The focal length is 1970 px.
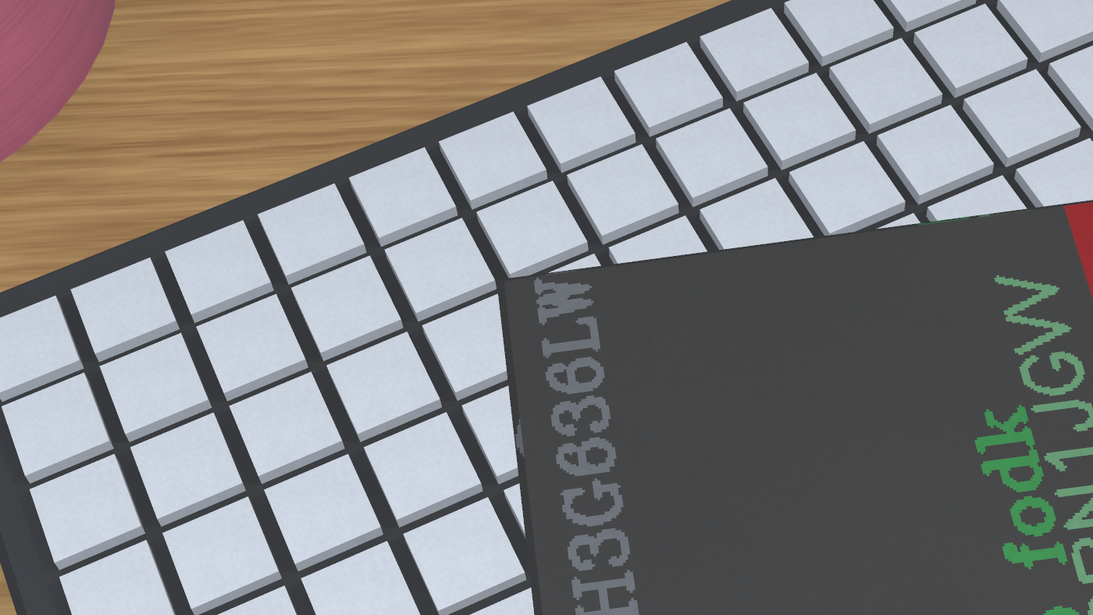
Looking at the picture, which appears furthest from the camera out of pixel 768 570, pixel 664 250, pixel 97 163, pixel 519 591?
pixel 97 163

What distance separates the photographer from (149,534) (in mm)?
347

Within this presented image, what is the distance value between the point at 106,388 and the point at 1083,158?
7.39 inches

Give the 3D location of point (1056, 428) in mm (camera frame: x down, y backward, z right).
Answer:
(12, -191, 49)

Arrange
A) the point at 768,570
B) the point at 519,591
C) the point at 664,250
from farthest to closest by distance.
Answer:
the point at 664,250 > the point at 519,591 > the point at 768,570

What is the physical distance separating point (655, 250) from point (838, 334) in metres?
0.170

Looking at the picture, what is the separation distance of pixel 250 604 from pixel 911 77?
0.162 meters

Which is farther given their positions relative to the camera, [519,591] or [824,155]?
[824,155]

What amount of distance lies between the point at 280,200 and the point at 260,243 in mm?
10

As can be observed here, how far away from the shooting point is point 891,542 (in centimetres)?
18.6

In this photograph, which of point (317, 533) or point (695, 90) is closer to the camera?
point (317, 533)

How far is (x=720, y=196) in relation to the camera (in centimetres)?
37.7

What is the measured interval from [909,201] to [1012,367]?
181 mm

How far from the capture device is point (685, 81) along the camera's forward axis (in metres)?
0.389

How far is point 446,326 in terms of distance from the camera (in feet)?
1.189

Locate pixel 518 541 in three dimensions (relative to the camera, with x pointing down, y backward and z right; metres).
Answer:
(0.040, -0.341, -0.005)

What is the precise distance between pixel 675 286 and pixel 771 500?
0.026m

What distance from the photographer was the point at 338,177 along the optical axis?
0.387 metres

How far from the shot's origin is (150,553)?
0.342 m

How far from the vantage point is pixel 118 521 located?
346mm

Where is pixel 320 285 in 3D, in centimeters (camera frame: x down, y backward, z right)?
(-0.4, -37.0, -4.2)

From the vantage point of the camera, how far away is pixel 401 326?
1.201 ft
